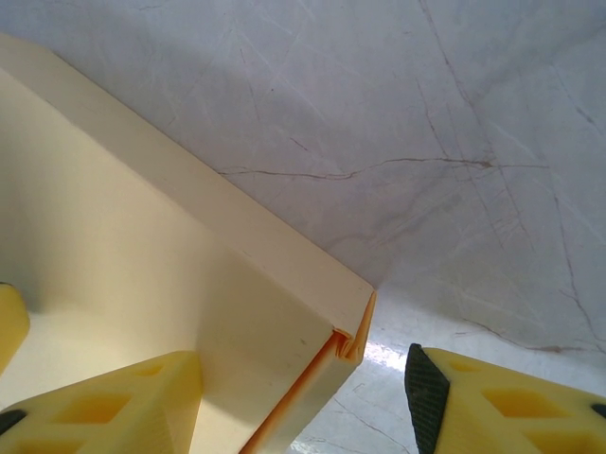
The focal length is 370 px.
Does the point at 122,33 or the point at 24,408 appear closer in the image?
the point at 24,408

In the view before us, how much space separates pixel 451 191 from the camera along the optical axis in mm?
101

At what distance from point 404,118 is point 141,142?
7.6 centimetres

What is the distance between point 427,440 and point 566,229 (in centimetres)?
6.3

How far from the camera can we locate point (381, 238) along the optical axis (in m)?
0.11

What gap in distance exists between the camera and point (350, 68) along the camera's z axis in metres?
0.10

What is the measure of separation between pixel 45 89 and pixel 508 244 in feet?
0.43

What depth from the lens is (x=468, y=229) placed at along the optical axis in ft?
0.33

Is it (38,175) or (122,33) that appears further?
(122,33)

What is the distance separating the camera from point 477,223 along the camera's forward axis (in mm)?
101

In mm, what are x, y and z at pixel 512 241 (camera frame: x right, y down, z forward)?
(57, 4, 99)

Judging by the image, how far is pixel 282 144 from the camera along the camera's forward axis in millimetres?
115

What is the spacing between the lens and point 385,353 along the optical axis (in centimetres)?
11.7

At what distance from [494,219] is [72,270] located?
0.378 ft

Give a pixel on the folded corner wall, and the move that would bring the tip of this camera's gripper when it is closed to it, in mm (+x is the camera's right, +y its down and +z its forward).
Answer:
[345, 318], offset (9, -14, -7)

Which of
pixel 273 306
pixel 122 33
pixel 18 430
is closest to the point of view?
pixel 18 430

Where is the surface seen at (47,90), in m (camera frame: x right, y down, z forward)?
(-0.069, -0.038, 0.102)

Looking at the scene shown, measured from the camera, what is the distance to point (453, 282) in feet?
0.35
